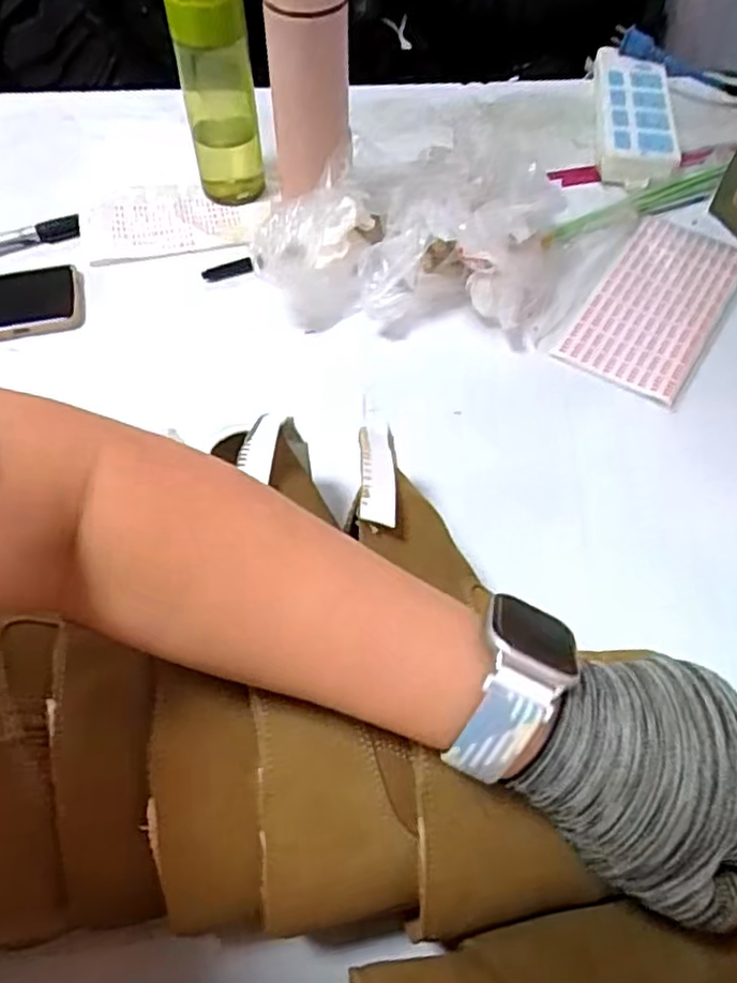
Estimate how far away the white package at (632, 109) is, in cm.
80.1
